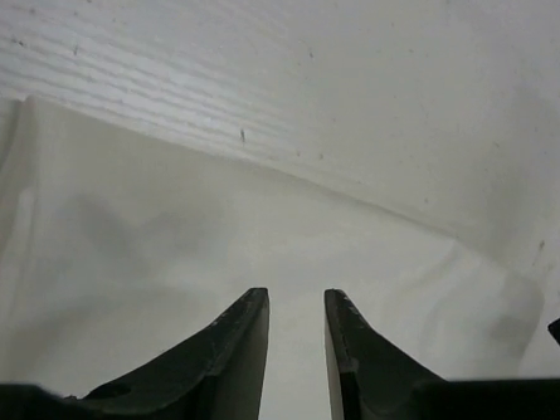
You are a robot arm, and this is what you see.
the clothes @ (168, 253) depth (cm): 18.6
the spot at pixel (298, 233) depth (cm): 22.5
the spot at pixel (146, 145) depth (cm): 17.7
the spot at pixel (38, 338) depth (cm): 16.1
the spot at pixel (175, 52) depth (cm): 18.1
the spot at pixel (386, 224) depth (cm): 26.2
